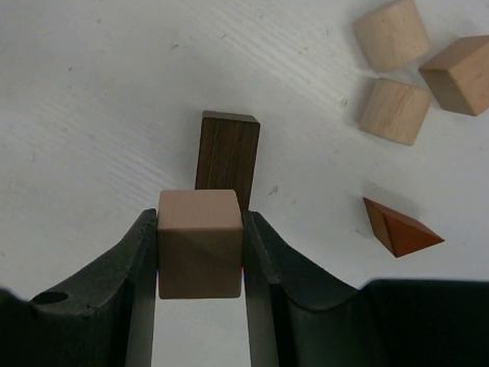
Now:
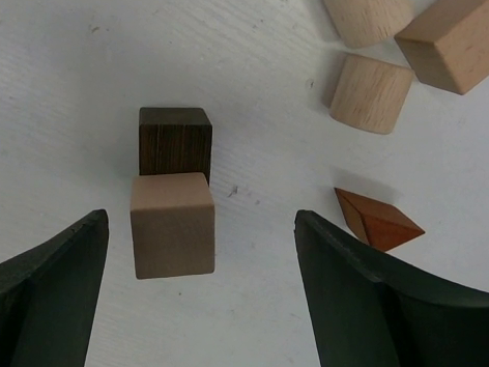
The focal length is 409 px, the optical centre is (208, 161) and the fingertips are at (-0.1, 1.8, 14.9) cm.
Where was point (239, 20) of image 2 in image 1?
[288, 47]
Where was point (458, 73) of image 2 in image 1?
[470, 96]
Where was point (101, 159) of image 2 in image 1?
[168, 151]
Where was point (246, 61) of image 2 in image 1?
[291, 80]
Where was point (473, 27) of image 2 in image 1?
[483, 59]
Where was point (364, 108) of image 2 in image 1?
[388, 120]
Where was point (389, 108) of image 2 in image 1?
[409, 121]
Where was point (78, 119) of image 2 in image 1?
[154, 116]
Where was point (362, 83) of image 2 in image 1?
[386, 100]
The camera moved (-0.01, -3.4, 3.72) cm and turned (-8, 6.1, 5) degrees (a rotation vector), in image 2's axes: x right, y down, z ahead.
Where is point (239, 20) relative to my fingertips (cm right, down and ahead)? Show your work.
Same point in image 1: (288, 47)
Lens distortion: small
Without the rotation = (288, 47) rotated by (8, -6.1, -5) degrees = (233, -20)
Parallax in y = -20 - 20 = -40 px
Pixels from centre = -20 - 161 = -181 px
Depth = (focal length · move down - pixels from centre · move ahead) / parallax = (409 · (-3.4) - (-181) · 3.72) / (-40) = (-1390.6 - (-673.32)) / (-40) = -717.28 / (-40) = 17.9 cm
Right of the camera = (x - centre x) · depth / focal length = (239 - 208) · 17.9 / 409 = 1.4 cm
Down from the camera = (y - centre y) · depth / focal length = (20 - 161) · 17.9 / 409 = -6.2 cm
From the fingertips = (right, down, depth) - fingertips = (1.4, -6.2, 17.9) - (-0.1, 1.8, 14.9) = (1.5, -8.0, 3.0) cm
Between the fingers? no
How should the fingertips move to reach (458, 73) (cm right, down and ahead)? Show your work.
Same point in image 1: (470, 96)
Lens distortion: small
Without the rotation = (470, 96) rotated by (8, -6.1, -5) degrees = (411, 21)
Parallax in y = 21 - 73 = -52 px
Pixels from centre = 21 - 161 = -140 px
Depth = (focal length · move down - pixels from centre · move ahead) / parallax = (409 · (-3.4) - (-140) · 3.72) / (-52) = (-1390.6 - (-520.8)) / (-52) = -869.8 / (-52) = 16.7 cm
Right of the camera ≈ 10.4 cm
Down from the camera ≈ -3.6 cm
From the fingertips = (right, down, depth) - fingertips = (10.4, -3.6, 16.7) - (-0.1, 1.8, 14.9) = (10.5, -5.4, 1.8) cm
Between the fingers? no
